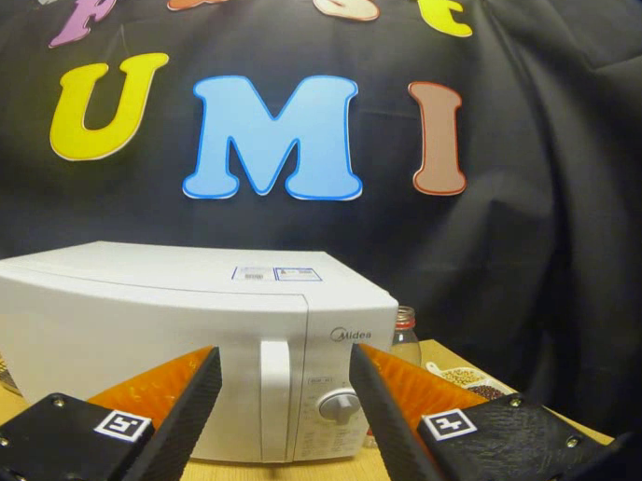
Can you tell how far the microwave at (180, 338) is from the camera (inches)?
Roughly 7.5 inches.

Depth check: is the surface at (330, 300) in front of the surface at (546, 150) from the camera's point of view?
Yep.

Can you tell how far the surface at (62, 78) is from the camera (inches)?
Looks like 17.5 inches.

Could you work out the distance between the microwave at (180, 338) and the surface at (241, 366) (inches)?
About 2.0 inches, straight-line.

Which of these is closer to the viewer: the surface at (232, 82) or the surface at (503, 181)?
The surface at (232, 82) is nearer the lens.

